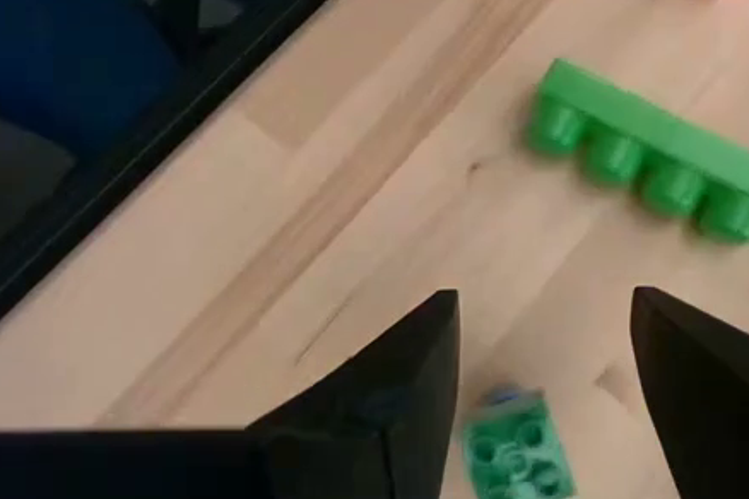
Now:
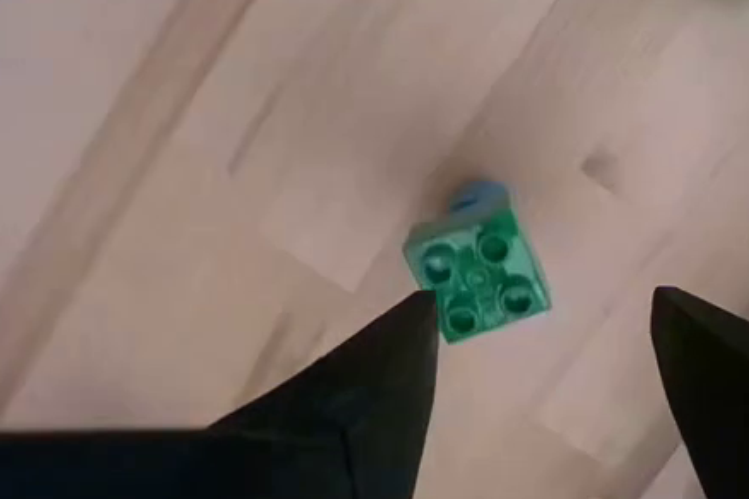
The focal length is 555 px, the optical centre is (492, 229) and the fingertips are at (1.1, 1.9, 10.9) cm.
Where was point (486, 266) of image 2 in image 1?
[523, 450]
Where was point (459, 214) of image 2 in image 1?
[500, 407]
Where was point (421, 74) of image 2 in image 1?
[469, 293]
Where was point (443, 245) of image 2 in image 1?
[489, 429]
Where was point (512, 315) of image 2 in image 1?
[543, 497]
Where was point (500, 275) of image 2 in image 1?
[534, 460]
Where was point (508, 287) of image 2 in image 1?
[541, 472]
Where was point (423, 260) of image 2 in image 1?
[471, 440]
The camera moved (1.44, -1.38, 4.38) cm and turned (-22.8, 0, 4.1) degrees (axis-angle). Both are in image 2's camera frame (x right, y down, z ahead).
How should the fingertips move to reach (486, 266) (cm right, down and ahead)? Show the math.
Match in image 1: (523, 450)
Lens distortion: small
With the camera's turn undone = (523, 450) rotated by (22.8, 0, -4.1) degrees = (528, 216)
Shift in y = 216 - 266 = -50 px
Pixels from centre = 216 - 229 = -13 px
Depth = (focal length * move down - pixels from centre * move ahead) / shift = (555 * (-1.38) - (-13) * 4.38) / (-50) = (-765.9 - (-56.94)) / (-50) = -708.96 / (-50) = 14.2 cm
Right of the camera = (x - centre x) * depth / focal length = (486 - 492) * 14.2 / 555 = -0.2 cm
Down from the camera = (y - centre y) * depth / focal length = (266 - 229) * 14.2 / 555 = 0.9 cm
From the fingertips = (right, down, depth) - fingertips = (-0.2, 0.9, 14.2) - (1.1, 1.9, 10.9) = (-1.3, -1.0, 3.3) cm
Would the fingertips close on that exact spot? no
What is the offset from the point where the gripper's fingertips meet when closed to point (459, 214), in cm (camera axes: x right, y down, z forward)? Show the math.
Match in image 1: (500, 407)
Lens distortion: small
With the camera's turn undone = (500, 407) rotated by (22.8, 0, -4.1) degrees = (504, 179)
Shift in x = 504 - 459 = 45 px
Pixels from centre = 504 - 492 = 12 px
Depth = (focal length * move right - pixels from centre * move ahead) / shift = (555 * 1.44 - 12 * 4.38) / 45 = (799.2 - 52.56) / 45 = 746.64 / 45 = 16.6 cm
Right of the camera = (x - centre x) * depth / focal length = (459 - 492) * 16.6 / 555 = -1.0 cm
Down from the camera = (y - centre y) * depth / focal length = (214 - 229) * 16.6 / 555 = -0.4 cm
From the fingertips = (right, down, depth) - fingertips = (-1.0, -0.4, 16.6) - (1.1, 1.9, 10.9) = (-2.1, -2.3, 5.7) cm
Would the fingertips close on that exact spot? no
